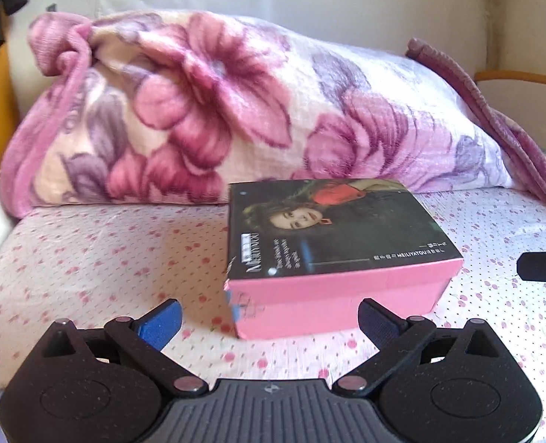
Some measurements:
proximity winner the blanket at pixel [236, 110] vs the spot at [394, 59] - The blanket at pixel [236, 110].
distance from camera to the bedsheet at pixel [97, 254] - 43.4 cm.
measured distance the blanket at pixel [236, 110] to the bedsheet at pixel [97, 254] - 36.4 cm.
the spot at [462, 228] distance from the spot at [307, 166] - 35.6 cm.
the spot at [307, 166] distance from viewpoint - 51.4 cm.
